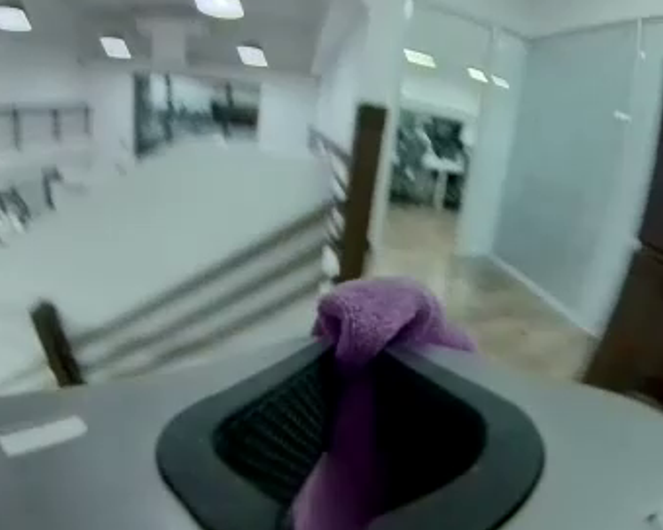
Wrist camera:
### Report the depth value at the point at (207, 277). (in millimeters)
The point at (207, 277) sits about 1553 mm away.

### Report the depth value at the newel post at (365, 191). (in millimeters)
The newel post at (365, 191) sits about 1323 mm away.

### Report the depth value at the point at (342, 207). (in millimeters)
The point at (342, 207) sits about 1419 mm away.

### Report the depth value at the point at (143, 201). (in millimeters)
The point at (143, 201) sits about 1369 mm away.

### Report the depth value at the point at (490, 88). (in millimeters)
The point at (490, 88) sits about 2087 mm away.

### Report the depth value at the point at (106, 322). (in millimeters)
The point at (106, 322) sits about 1656 mm away.

